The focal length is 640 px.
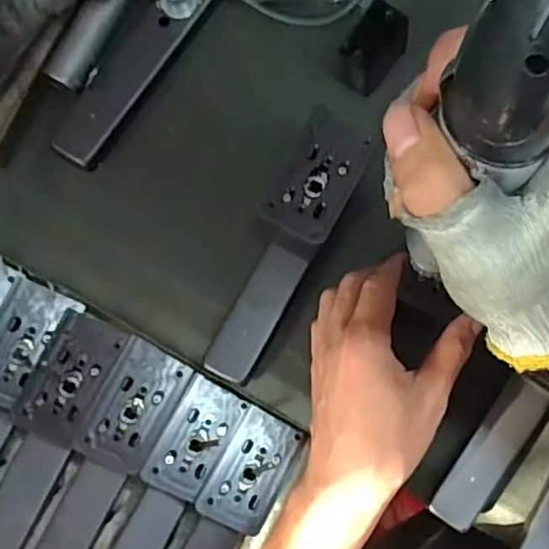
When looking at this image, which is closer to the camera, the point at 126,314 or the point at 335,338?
the point at 335,338

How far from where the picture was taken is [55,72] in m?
0.493

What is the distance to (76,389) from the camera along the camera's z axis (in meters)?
0.471

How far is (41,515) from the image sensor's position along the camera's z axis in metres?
0.484

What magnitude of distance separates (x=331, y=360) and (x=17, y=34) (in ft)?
1.050

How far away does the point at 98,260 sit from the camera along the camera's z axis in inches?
18.89

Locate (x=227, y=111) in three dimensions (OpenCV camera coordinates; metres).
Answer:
(-0.028, -0.115, 0.492)

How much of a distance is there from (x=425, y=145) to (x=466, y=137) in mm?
14

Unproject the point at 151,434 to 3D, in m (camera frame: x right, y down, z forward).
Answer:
(-0.082, 0.114, 0.459)

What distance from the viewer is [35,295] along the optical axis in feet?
1.606

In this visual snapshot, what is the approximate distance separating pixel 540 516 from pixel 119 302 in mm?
322

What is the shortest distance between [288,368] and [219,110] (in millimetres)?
195

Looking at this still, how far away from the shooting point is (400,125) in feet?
0.729

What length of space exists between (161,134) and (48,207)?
94 millimetres

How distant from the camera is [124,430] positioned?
460 mm

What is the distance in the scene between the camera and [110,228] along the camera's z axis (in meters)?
0.484

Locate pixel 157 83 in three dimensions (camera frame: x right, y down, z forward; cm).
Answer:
(-7.7, -13.3, 50.0)

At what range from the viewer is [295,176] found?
426 millimetres

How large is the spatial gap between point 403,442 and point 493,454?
91 millimetres
